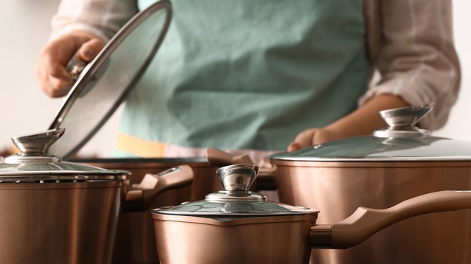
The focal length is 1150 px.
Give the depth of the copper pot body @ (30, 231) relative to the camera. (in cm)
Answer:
Roughly 119.1 centimeters from the viewpoint.
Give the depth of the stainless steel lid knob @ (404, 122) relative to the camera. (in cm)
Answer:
Roughly 131.0 centimeters from the viewpoint.
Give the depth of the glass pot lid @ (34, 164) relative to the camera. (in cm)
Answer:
Roughly 122.3 centimeters from the viewpoint.
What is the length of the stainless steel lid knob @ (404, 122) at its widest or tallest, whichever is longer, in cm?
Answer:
I'd guess 7.3 centimeters.
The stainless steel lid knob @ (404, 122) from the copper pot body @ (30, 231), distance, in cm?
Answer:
Around 44.3 centimeters, point to point.
